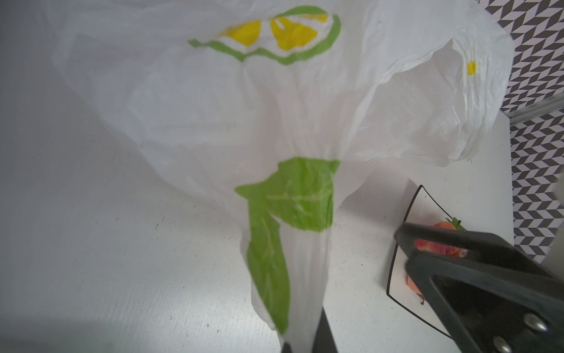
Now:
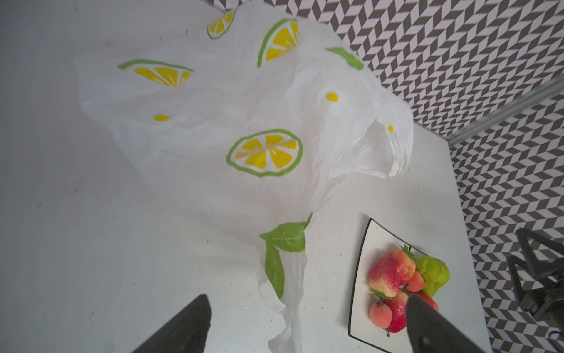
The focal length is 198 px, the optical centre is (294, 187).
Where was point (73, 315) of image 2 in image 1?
[137, 223]
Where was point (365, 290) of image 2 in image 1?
[405, 256]
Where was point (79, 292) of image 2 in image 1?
[142, 204]
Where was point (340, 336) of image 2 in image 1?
[375, 295]
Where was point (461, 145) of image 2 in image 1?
[524, 125]
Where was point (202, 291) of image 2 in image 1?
hidden
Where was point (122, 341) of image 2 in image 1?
[180, 256]
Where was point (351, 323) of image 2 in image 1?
[390, 285]
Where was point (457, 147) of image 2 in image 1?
[519, 127]
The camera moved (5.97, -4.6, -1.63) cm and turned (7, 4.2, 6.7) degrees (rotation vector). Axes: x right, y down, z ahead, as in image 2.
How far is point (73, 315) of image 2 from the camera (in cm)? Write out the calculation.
Same point in image 1: (137, 223)
Lens distortion: small, but non-square pixels can throw off triangulation
Estimated depth ≈ 21.9 cm
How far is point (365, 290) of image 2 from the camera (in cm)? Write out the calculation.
Same point in image 1: (405, 256)
Lens distortion: small, but non-square pixels can throw off triangulation
Estimated depth ≈ 39.5 cm
